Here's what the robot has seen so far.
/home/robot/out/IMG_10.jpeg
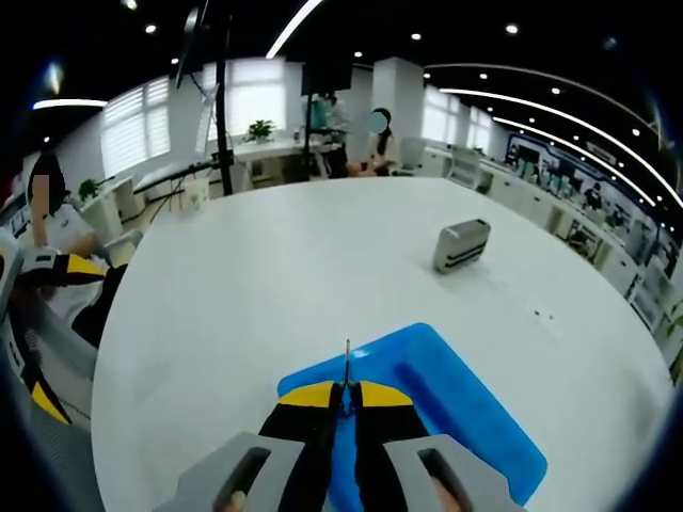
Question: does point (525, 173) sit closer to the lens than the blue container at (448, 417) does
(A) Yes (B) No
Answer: B

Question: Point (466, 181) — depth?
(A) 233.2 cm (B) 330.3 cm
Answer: A

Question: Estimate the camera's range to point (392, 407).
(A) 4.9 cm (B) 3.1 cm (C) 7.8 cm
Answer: C

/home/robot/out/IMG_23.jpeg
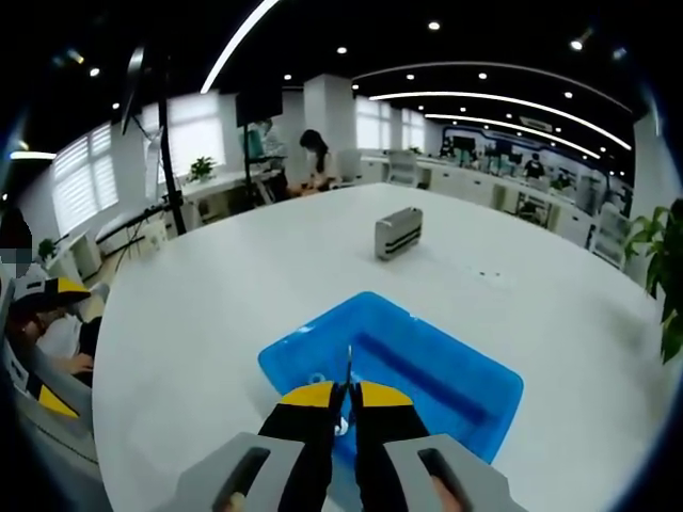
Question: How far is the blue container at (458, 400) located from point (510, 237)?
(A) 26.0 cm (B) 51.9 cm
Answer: B

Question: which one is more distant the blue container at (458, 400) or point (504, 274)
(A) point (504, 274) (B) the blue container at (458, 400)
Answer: A

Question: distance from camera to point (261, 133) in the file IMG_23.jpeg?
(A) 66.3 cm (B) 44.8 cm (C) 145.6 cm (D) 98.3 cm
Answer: C

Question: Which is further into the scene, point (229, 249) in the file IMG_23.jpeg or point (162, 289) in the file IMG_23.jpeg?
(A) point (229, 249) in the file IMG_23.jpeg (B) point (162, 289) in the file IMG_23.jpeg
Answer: A

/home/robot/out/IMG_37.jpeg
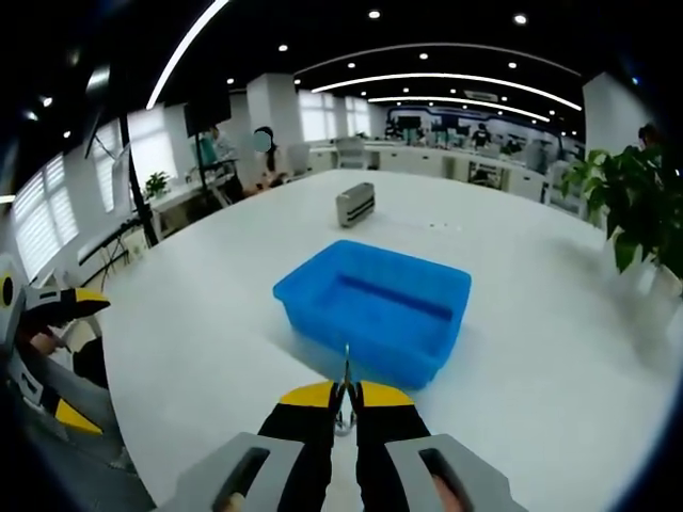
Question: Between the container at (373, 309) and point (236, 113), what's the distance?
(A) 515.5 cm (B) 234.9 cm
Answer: A

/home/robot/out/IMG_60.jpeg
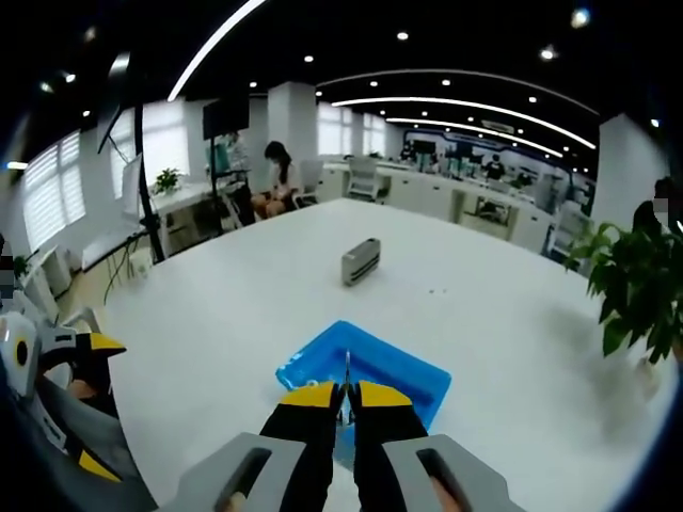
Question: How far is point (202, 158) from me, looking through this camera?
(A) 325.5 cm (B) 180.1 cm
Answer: A

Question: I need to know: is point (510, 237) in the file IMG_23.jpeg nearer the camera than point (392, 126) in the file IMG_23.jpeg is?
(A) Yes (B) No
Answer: A

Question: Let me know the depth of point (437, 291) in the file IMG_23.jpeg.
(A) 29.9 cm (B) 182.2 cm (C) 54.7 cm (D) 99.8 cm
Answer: A

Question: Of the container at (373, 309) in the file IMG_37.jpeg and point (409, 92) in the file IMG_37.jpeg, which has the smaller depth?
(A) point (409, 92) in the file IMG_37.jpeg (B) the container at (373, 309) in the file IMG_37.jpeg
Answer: B

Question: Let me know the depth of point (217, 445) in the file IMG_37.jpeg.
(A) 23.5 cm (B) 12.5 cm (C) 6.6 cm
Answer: B

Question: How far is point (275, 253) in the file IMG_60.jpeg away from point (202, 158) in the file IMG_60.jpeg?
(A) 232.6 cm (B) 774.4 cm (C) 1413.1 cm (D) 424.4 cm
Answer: D

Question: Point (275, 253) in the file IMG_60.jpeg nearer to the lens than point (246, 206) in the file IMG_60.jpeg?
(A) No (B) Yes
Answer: B

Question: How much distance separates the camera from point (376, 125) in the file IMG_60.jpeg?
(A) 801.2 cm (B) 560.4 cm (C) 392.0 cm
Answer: B

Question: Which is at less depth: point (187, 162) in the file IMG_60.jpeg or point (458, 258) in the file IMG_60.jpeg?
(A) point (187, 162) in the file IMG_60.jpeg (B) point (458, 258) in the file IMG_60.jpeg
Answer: B

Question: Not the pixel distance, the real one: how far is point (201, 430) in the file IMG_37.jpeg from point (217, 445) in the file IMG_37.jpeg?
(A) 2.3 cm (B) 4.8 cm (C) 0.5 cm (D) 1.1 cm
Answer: A

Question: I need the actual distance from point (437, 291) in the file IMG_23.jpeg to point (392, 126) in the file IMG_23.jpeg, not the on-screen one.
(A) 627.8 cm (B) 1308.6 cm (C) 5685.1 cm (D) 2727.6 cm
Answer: A

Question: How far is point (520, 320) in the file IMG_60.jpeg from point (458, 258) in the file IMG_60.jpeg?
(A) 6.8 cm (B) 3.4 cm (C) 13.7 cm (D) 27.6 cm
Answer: D

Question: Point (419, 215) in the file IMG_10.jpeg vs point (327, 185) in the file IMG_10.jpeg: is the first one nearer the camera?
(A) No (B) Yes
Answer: B

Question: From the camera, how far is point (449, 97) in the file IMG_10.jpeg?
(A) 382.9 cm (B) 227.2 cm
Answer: A

